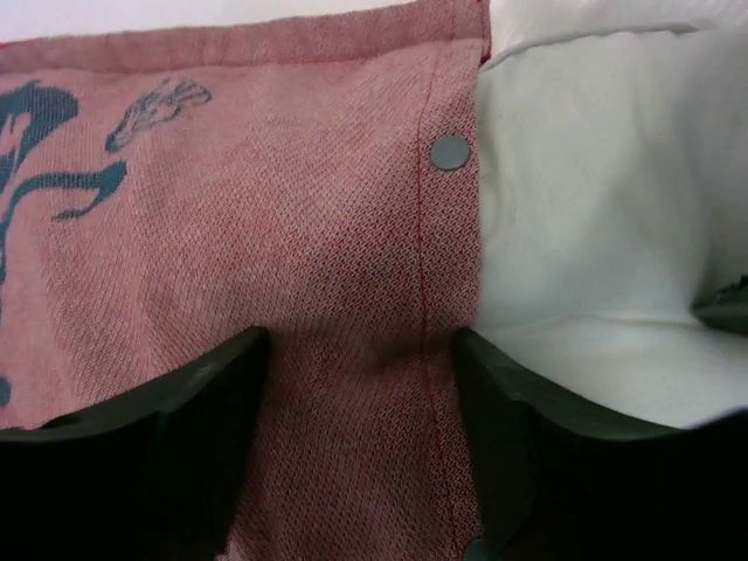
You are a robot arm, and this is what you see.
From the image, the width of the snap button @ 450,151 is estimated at 1.2 centimetres.
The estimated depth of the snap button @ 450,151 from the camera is 14.0 centimetres.
